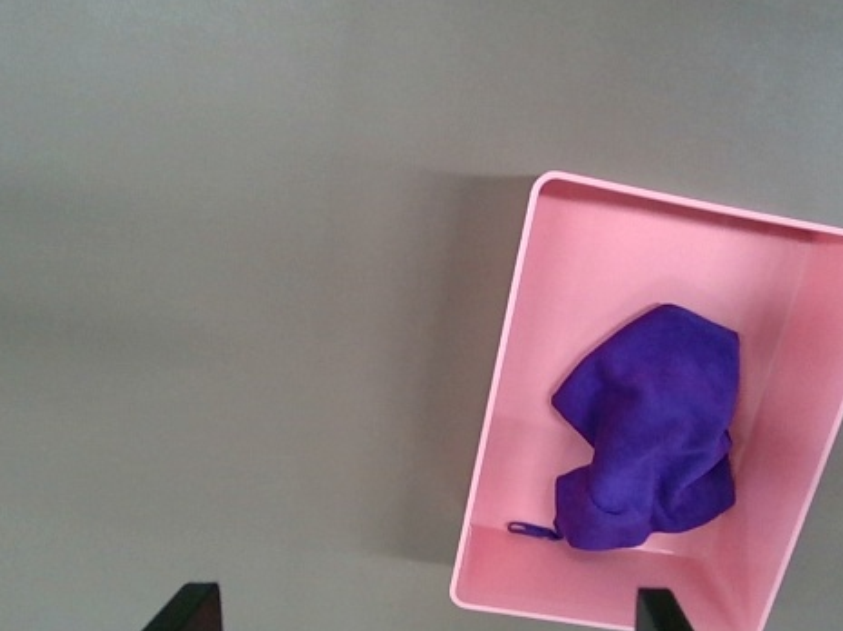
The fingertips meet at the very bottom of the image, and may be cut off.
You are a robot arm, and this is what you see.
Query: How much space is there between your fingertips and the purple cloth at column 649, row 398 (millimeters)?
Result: 398
